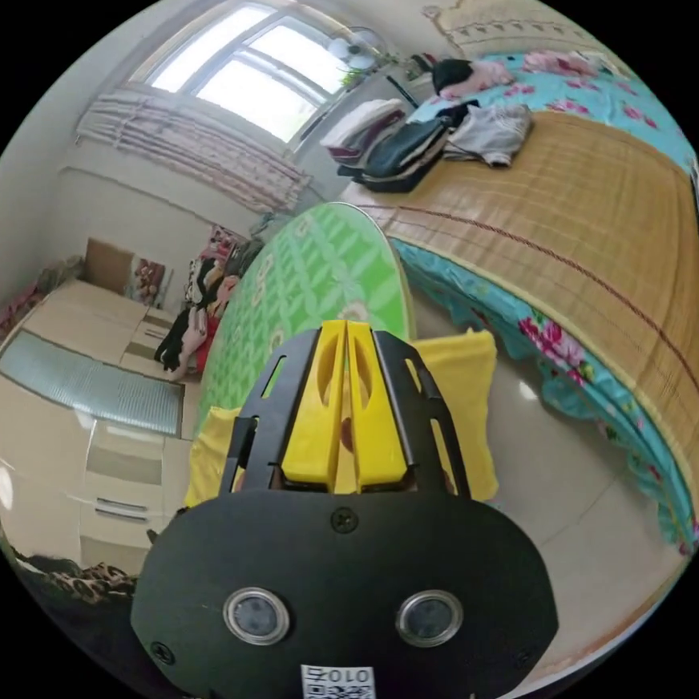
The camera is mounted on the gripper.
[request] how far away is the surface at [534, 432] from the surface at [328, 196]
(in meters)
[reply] About 2.840 m.
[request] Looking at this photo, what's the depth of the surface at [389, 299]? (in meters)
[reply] About 0.281 m.
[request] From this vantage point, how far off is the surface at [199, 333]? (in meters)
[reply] About 1.643 m.
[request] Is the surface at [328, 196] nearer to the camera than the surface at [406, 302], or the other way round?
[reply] The surface at [406, 302].
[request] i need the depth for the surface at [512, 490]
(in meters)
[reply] About 0.730 m.
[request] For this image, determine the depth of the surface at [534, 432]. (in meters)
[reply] About 0.751 m.
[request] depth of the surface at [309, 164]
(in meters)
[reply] About 1.995 m.
